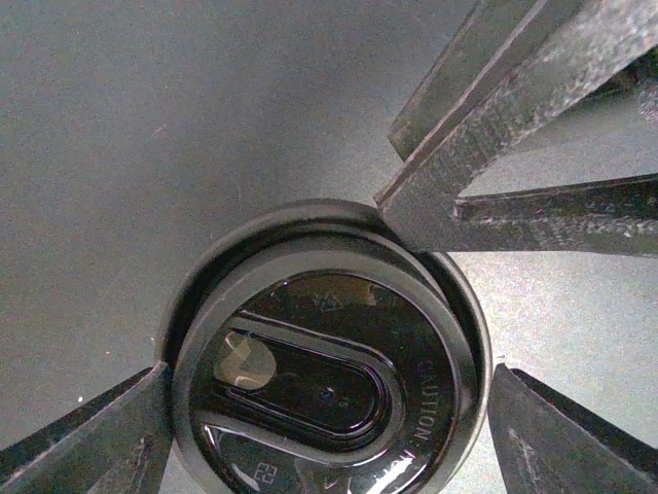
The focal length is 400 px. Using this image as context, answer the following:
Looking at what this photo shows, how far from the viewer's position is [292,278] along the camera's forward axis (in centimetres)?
8.9

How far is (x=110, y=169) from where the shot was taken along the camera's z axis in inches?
7.56

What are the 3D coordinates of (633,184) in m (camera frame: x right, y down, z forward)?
(0.056, -0.012, 0.073)

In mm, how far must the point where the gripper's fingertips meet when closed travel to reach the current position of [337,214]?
42

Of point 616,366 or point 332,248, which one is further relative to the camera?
point 616,366

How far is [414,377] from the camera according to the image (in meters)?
0.093

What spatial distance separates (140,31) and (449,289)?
0.606 ft

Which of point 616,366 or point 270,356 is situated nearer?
point 270,356

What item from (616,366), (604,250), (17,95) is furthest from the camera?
(616,366)

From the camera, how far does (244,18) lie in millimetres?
188

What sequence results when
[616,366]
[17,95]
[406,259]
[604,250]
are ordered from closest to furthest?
1. [604,250]
2. [406,259]
3. [17,95]
4. [616,366]

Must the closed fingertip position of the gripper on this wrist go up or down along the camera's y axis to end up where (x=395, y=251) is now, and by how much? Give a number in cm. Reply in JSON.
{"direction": "up", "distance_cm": 3.3}

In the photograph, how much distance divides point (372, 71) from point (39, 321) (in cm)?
20.3

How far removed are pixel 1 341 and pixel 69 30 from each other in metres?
0.153

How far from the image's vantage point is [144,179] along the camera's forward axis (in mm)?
193

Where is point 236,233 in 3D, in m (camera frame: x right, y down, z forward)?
(-0.023, -0.004, 0.100)

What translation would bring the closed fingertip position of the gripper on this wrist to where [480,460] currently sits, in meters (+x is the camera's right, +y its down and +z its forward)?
(0.079, 0.077, 0.115)

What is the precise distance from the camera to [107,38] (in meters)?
0.187

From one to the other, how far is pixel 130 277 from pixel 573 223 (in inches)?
7.44

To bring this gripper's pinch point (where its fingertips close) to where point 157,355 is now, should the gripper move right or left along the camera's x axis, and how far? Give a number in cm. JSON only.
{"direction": "left", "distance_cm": 4.4}

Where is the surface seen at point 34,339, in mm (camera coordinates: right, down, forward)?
(-146, 44, 198)

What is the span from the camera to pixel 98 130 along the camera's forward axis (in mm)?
190

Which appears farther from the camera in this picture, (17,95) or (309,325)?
(17,95)

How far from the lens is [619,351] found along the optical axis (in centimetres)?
20.8

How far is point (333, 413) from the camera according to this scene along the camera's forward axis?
0.311 feet

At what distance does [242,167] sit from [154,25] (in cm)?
7.7

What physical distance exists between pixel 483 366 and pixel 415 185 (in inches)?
2.10
